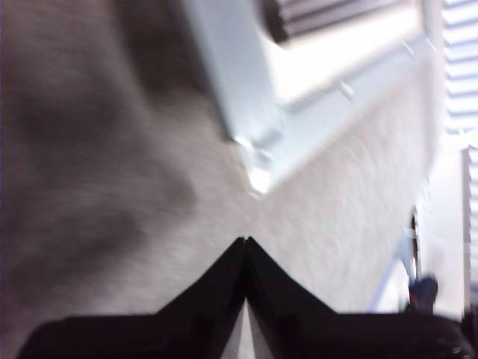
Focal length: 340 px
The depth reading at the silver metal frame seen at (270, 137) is 11.6 centimetres.
